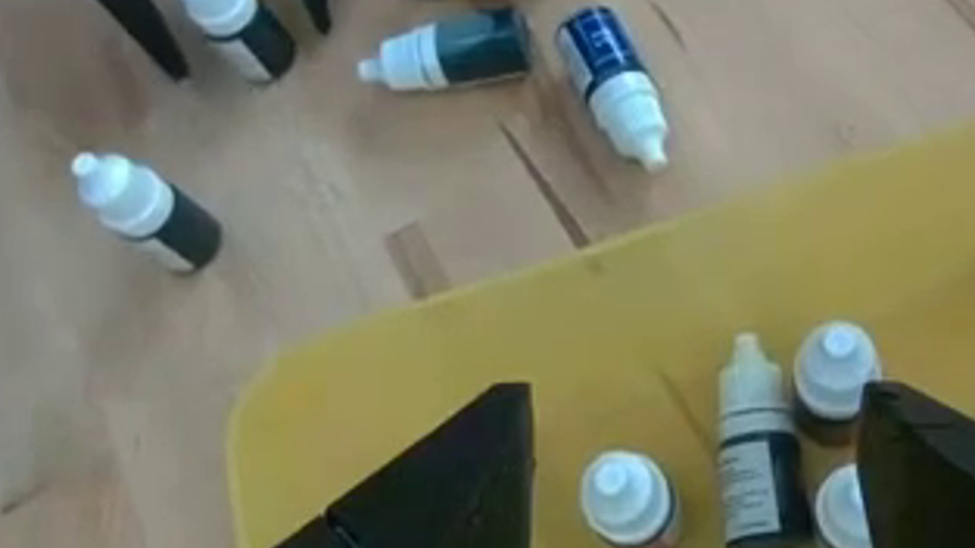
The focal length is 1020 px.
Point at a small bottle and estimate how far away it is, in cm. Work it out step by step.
Pixel: (144, 210)
Endpoints: (77, 160), (210, 257)
Apparent size = √((210 − 77)² + (257 − 160)²) = 165 px
Physical size ≈ 4.4 cm
Distance = focal length × physical size ÷ apparent size = 1020 × 4.4 ÷ 165 = 27.2 cm
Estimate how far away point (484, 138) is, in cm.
28.4
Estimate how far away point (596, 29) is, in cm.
26.9
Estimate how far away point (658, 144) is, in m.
0.261
